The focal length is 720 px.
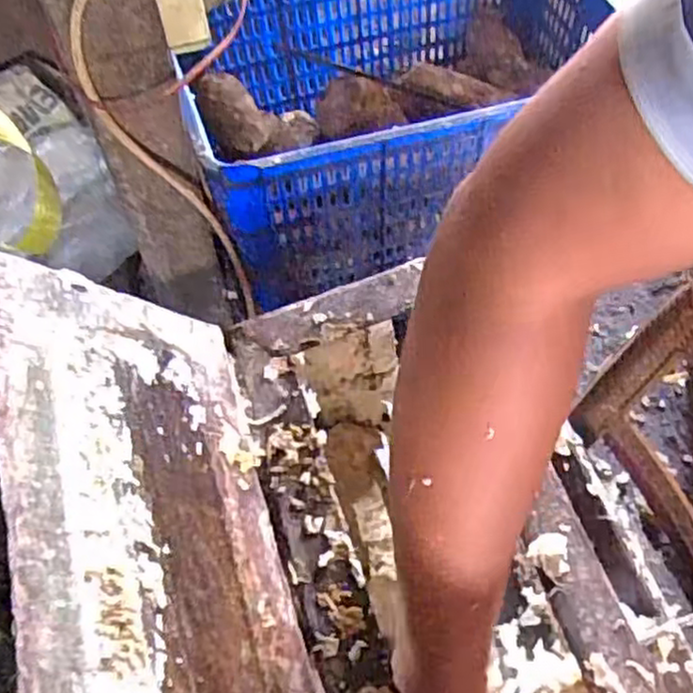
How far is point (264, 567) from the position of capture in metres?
0.394

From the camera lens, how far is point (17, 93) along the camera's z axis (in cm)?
113.2

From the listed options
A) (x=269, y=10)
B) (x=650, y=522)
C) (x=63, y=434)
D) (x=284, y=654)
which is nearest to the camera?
(x=63, y=434)

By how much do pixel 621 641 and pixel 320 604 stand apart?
0.157 m

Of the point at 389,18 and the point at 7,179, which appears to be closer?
the point at 389,18

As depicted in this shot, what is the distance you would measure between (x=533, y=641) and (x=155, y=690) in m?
0.311

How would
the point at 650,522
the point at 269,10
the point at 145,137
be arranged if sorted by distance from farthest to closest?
the point at 650,522 → the point at 269,10 → the point at 145,137

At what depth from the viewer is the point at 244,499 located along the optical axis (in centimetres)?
40.8

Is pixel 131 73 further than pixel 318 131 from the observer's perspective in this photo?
No

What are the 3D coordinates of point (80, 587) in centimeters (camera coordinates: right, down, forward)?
(-10.0, 9.0, 30.0)

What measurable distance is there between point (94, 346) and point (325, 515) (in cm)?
15.6

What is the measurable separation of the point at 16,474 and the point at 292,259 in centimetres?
64.5

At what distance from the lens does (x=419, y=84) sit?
1017 millimetres

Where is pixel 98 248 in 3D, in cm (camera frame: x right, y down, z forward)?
(-40.1, -16.6, 120.9)

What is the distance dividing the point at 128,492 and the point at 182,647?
6.9 cm

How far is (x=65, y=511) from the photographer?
12.29 inches

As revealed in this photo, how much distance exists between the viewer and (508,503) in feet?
1.105

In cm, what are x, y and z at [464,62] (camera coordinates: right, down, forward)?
(20.4, -49.4, 118.4)

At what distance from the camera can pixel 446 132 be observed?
2.435 feet

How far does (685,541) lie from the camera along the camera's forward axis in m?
1.003

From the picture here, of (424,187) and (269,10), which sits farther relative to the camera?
(269,10)

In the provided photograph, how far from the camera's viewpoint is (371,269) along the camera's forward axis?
96.0 centimetres

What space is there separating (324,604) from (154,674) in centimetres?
11.6
